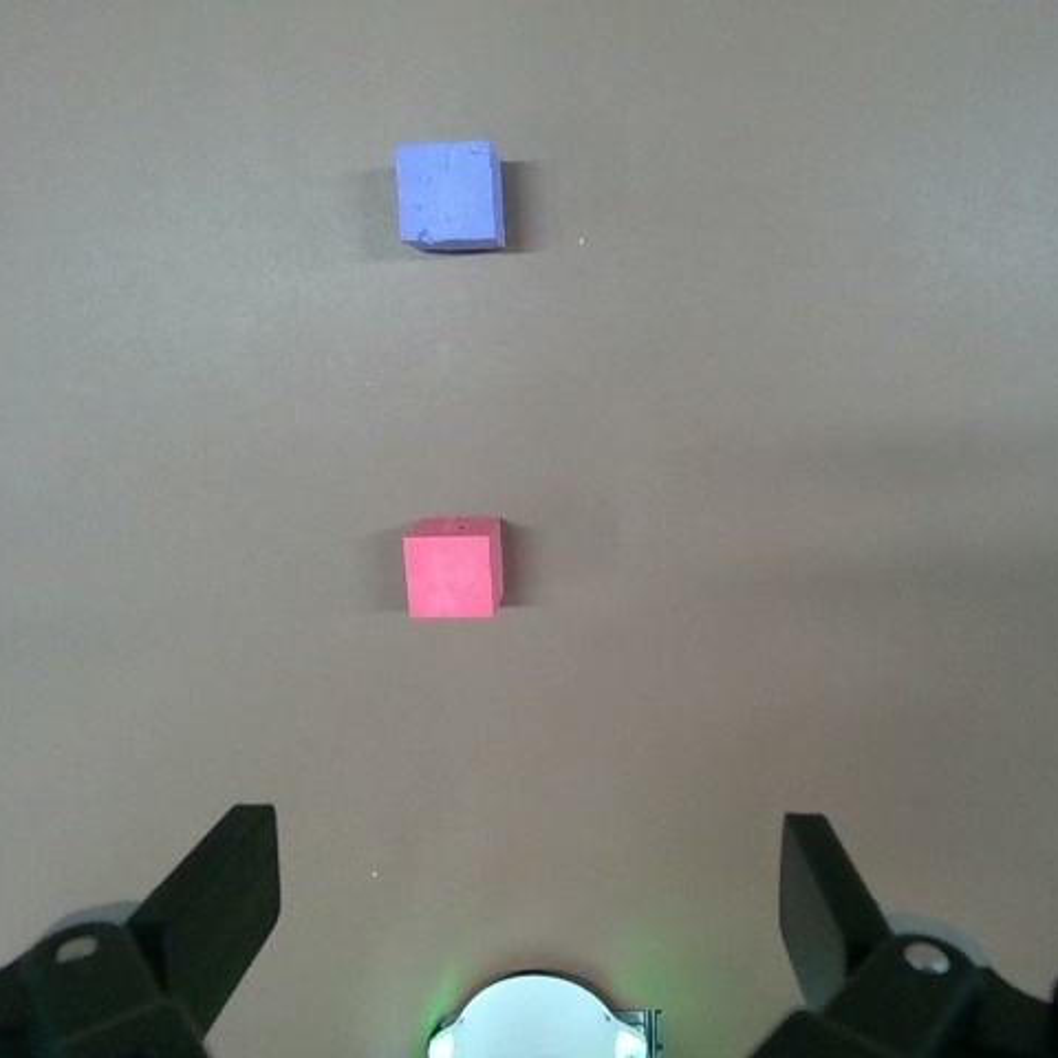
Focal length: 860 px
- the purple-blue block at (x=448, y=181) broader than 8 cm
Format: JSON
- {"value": false}
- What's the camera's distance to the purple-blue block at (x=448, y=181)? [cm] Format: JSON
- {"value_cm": 53.6}
